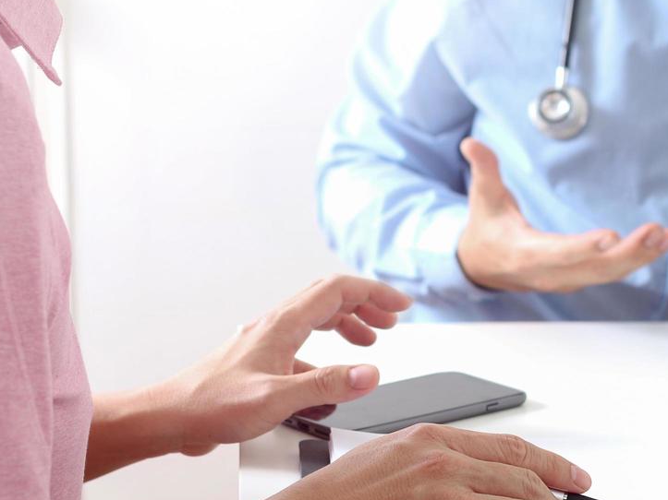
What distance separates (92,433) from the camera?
1.00 metres

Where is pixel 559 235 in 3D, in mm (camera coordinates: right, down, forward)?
(256, -17, 1336)

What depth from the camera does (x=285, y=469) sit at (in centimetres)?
88

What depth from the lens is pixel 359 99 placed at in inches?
73.1

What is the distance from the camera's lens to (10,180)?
58 centimetres

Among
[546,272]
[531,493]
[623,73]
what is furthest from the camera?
[623,73]

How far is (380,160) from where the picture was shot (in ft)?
5.90

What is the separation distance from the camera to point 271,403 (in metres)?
0.92

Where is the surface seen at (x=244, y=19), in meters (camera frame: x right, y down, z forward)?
(-0.16, -0.42, 2.23)

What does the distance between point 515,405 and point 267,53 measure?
1.34 m

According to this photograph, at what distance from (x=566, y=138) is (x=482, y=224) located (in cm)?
29

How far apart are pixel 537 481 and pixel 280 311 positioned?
37 cm

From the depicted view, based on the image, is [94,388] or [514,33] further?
[94,388]

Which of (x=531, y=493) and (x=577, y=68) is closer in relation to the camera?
(x=531, y=493)

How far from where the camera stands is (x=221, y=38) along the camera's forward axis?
224 centimetres

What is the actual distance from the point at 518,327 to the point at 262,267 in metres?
1.04

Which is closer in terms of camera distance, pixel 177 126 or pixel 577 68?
pixel 577 68

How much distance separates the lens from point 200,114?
2.26 meters

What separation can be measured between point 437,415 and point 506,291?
2.02 feet

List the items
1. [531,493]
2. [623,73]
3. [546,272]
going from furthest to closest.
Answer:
[623,73] > [546,272] > [531,493]

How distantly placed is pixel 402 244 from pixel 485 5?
386 mm

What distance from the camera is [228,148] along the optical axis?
2.28 m

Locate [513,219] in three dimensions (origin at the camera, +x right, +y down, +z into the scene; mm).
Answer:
(220, -38, 1448)
